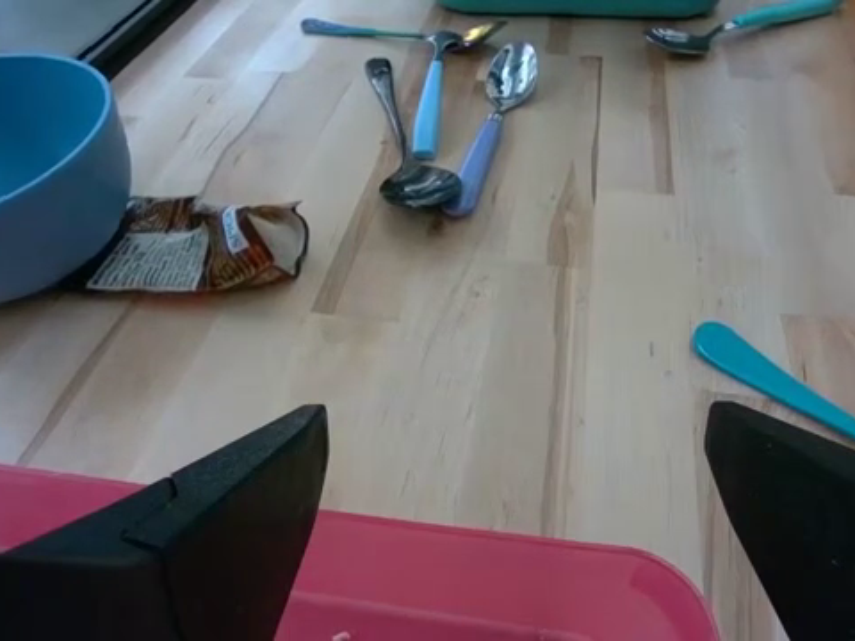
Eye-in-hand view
To close the sideways distance to the brown snack wrapper, should the arm shift left or right as seen by the wrist camera?
Left

Which half of the photo should I crop off to keep the brown snack wrapper, right or left?
Right

Which side of the image centre is crowded by the blue bowl at (11, 170), left or right?
Left

